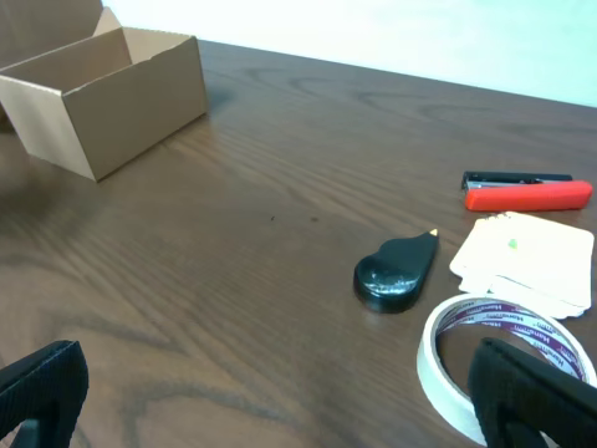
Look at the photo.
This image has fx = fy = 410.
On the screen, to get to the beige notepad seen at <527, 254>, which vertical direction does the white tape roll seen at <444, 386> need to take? up
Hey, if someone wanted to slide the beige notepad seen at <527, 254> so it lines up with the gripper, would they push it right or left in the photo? left
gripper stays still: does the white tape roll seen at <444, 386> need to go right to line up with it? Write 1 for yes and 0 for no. 0
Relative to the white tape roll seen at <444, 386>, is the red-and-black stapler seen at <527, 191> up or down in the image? up
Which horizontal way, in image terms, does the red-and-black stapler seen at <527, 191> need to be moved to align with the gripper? left
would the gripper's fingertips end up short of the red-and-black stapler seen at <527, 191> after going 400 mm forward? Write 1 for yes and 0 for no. 0
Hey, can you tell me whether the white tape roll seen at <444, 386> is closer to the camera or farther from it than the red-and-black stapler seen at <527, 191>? closer
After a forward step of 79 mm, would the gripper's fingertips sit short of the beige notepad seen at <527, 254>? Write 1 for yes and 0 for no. 1
